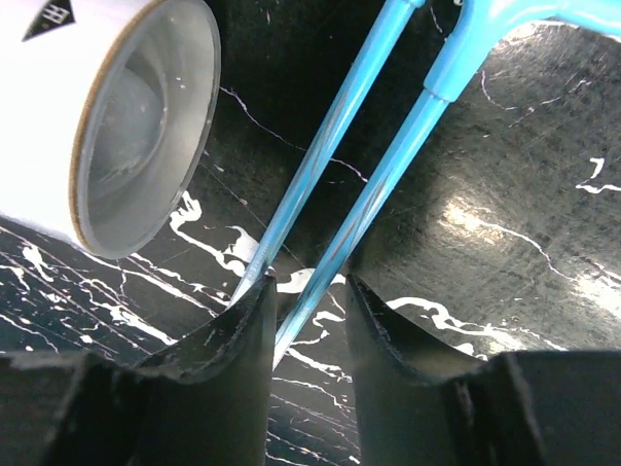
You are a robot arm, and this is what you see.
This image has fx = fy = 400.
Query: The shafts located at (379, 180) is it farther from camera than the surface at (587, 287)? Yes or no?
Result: No
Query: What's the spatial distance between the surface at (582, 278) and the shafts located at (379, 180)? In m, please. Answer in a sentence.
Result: Measured in 3D, the distance from the surface at (582, 278) to the shafts located at (379, 180) is 0.085 m.
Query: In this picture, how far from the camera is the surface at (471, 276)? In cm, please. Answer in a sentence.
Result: The z-distance from the camera to the surface at (471, 276) is 14.5 cm.
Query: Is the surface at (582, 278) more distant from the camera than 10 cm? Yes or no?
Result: Yes
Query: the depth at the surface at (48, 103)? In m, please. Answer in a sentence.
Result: The surface at (48, 103) has a depth from the camera of 0.069 m.
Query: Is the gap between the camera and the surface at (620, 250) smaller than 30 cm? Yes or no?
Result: Yes
